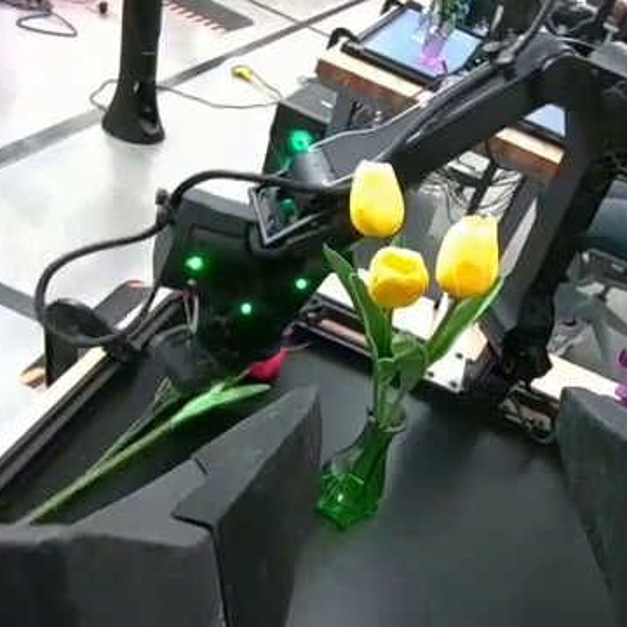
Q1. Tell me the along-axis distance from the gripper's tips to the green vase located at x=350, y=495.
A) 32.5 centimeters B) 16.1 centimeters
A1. A

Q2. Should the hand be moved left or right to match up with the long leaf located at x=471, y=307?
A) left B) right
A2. B

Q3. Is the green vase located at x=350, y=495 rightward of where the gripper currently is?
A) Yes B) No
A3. B

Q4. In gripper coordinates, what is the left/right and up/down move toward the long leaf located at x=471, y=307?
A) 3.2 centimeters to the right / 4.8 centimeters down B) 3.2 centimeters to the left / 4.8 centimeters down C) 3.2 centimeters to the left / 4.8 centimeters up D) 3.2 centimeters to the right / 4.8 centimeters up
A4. A

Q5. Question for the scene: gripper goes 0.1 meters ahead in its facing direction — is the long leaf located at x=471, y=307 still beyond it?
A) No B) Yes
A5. B

